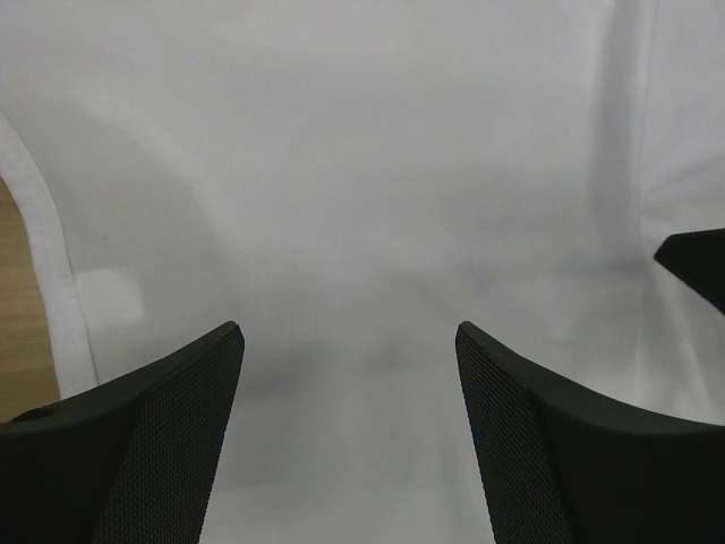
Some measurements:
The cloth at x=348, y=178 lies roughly 10 centimetres from the fingertips.
